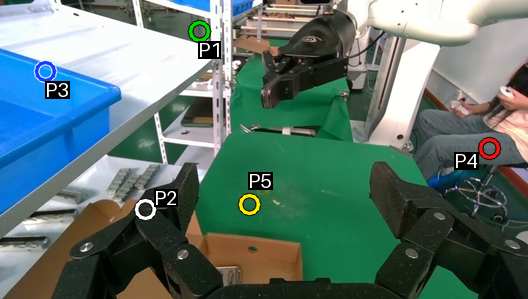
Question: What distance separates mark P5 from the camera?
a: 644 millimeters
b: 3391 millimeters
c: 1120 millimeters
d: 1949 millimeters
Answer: a

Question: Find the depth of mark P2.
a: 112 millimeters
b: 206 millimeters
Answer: a

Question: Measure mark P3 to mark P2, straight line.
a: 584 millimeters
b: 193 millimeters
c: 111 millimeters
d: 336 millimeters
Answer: d

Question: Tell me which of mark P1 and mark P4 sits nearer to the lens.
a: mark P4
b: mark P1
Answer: a

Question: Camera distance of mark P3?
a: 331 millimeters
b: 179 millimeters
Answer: a

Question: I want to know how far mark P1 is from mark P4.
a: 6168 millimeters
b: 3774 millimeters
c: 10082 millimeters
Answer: b

